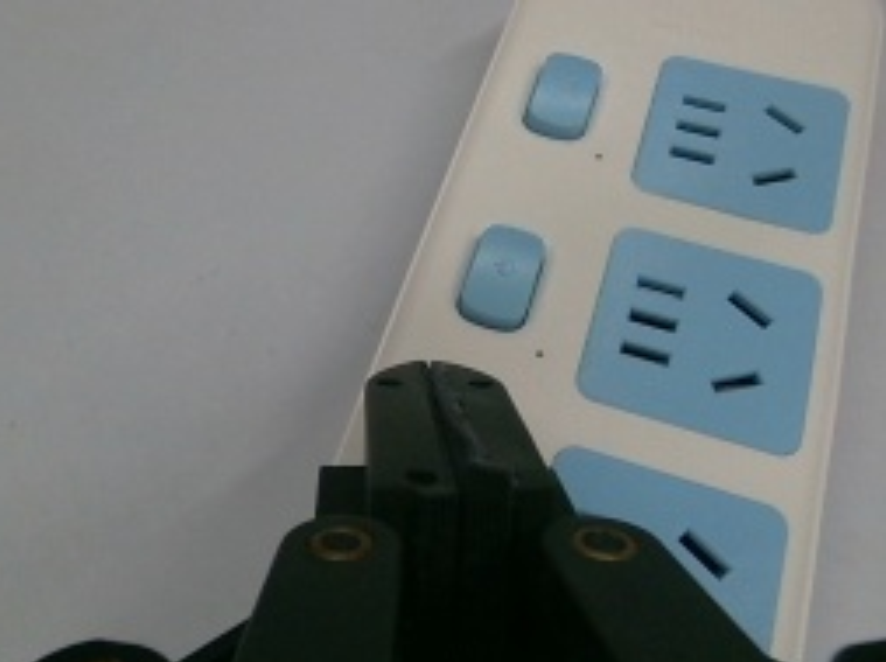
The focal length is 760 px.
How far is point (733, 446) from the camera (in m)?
0.113
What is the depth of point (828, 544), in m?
0.136
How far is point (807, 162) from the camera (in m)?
0.132
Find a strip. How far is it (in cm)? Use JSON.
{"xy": [474, 194], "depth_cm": 13.2}
